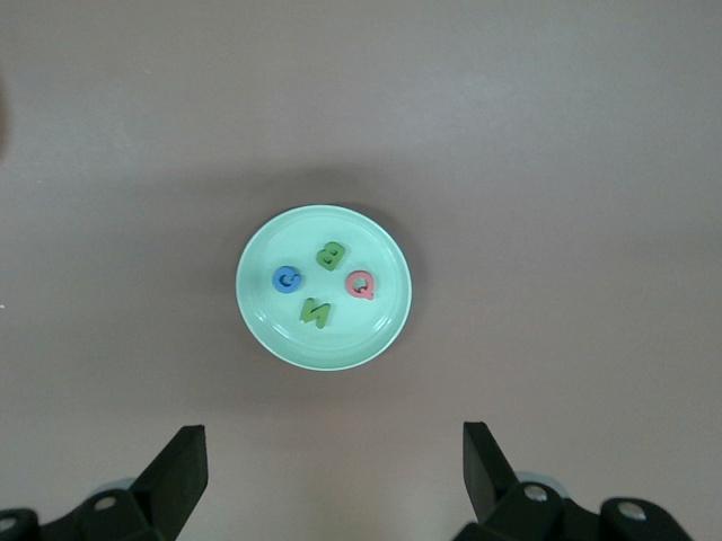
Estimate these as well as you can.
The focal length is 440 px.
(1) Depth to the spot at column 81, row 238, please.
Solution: The camera is 51.4 centimetres from the spot at column 81, row 238.
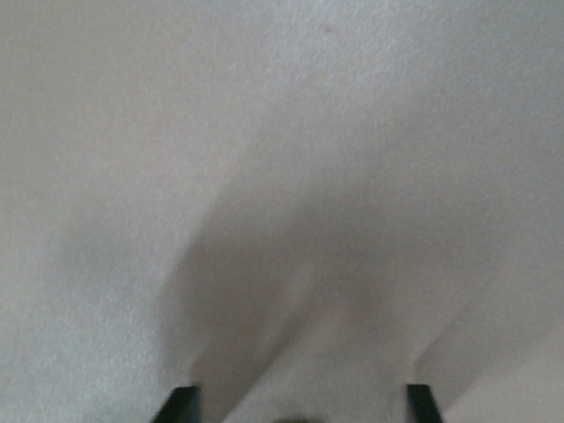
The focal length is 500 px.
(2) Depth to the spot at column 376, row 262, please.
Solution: The camera is 14.8 centimetres from the spot at column 376, row 262.
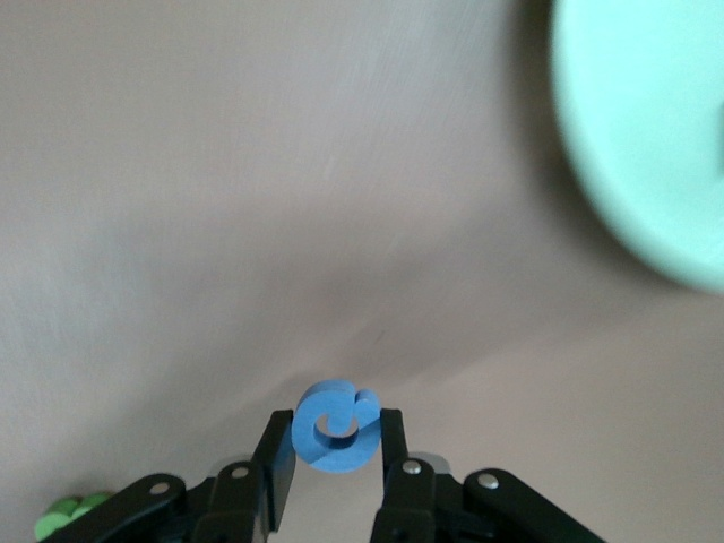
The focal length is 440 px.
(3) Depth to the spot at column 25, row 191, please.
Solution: The camera is 16.2 centimetres from the spot at column 25, row 191.
